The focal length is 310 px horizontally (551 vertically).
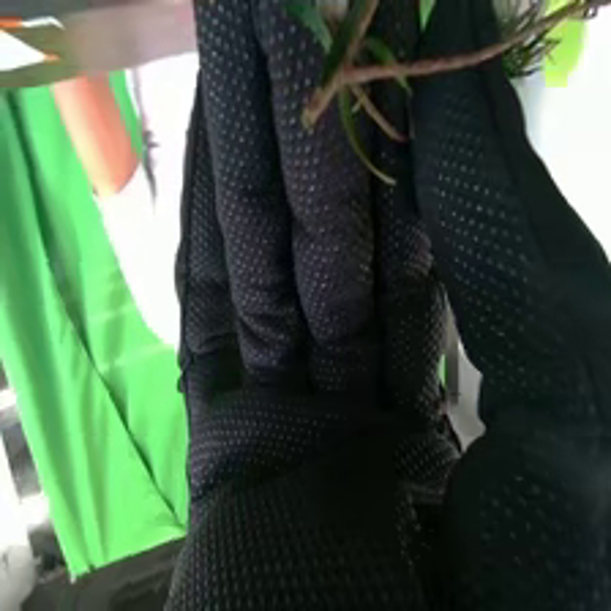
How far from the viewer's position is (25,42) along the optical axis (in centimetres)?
20.1

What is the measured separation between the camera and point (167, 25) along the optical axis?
21.5cm

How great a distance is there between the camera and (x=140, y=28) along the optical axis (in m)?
0.21
